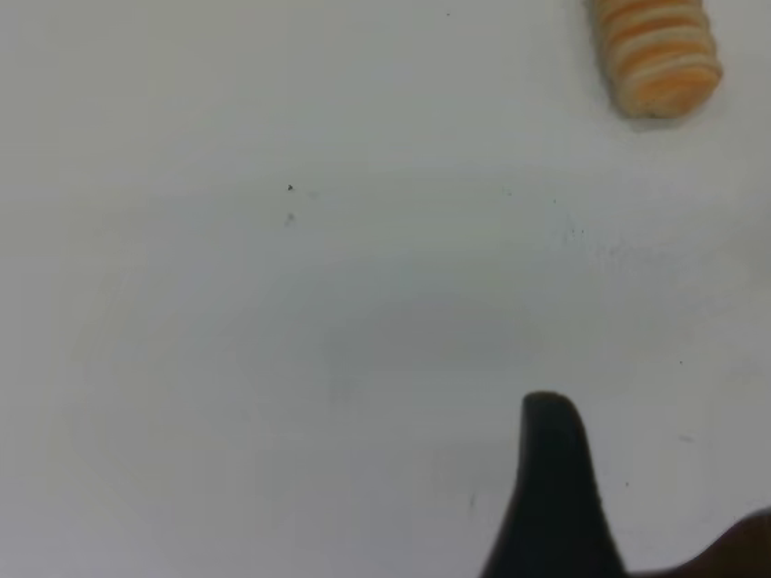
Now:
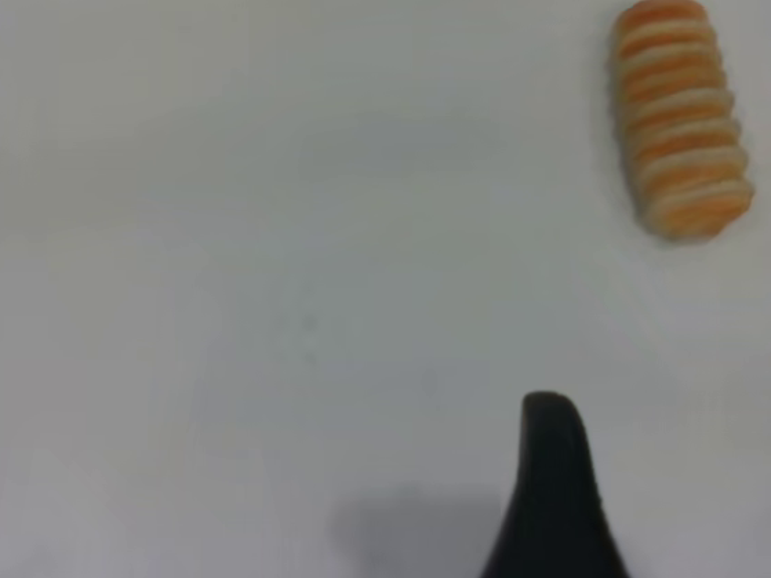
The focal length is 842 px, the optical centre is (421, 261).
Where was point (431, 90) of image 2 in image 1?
[416, 2]
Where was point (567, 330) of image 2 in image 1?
[543, 203]
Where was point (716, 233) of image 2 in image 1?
[686, 109]
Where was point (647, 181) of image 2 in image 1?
[619, 62]
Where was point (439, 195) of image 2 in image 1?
[421, 88]
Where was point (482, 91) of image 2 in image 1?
[464, 4]
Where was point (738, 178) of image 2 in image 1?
[707, 55]
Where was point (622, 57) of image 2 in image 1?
out of view
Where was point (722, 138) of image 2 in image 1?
[690, 22]
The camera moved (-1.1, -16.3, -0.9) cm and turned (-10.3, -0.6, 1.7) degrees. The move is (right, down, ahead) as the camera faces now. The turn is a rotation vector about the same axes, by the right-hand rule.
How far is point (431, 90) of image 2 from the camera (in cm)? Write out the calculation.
Match in image 1: (416, 2)
Lens distortion: small
With the camera's turn undone = (416, 2) rotated by (10.3, 0.6, -1.7) degrees = (414, -175)
Disparity in y = -175 - 90 = -265 px
Pixels from centre = -175 - 261 = -436 px
Depth = (focal length * move down - pixels from centre * move ahead) / disparity = (842 * (-16.3) - (-436) * (-0.9)) / (-265) = (-13724.6 - 392.4) / (-265) = -14117 / (-265) = 53.3 cm
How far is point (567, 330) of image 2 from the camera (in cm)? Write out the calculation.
Match in image 1: (543, 203)
Lens distortion: small
With the camera's turn undone = (543, 203) rotated by (10.3, 0.6, -1.7) degrees = (552, 43)
Disparity in y = 43 - 330 = -287 px
Pixels from centre = 43 - 261 = -218 px
Depth = (focal length * move down - pixels from centre * move ahead) / disparity = (842 * (-16.3) - (-218) * (-0.9)) / (-287) = (-13724.6 - 196.2) / (-287) = -13920.8 / (-287) = 48.5 cm
